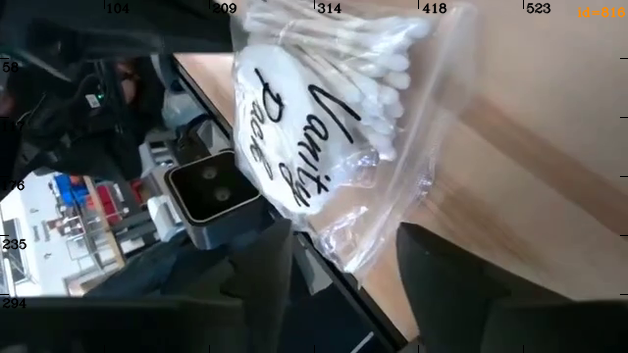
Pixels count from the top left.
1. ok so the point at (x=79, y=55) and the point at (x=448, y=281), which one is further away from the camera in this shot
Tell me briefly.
Probably the point at (x=79, y=55).
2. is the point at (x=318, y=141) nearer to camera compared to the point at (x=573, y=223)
nope
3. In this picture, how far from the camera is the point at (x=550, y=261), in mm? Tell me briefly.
Estimated at 69 mm.
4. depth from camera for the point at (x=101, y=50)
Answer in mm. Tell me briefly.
That's 137 mm.
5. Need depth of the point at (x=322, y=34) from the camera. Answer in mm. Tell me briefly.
Somewhere near 93 mm.
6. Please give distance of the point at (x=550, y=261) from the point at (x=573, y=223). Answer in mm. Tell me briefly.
About 11 mm, straight-line.
